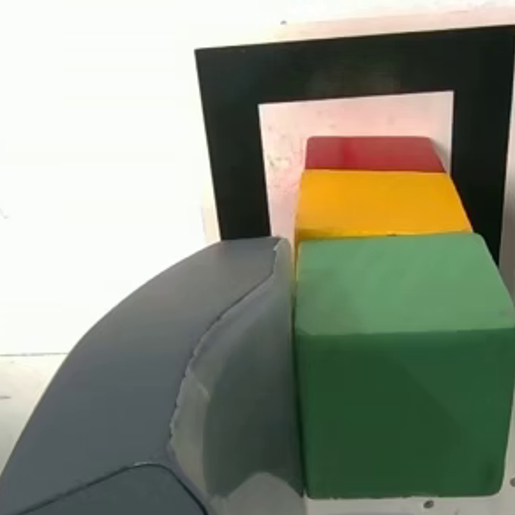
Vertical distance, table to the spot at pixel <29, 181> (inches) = 0
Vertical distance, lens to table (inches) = 9
